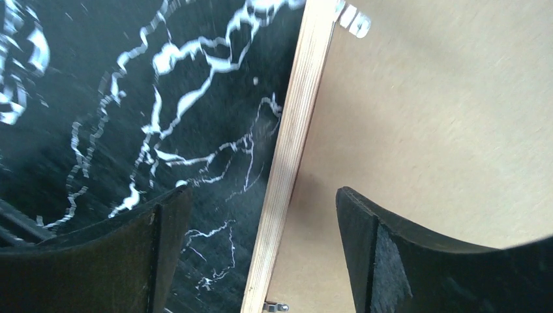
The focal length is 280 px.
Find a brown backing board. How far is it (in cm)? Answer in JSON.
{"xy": [317, 24], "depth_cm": 14.4}
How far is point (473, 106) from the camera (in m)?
0.153
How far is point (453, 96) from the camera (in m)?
0.153
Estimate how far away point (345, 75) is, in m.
0.157
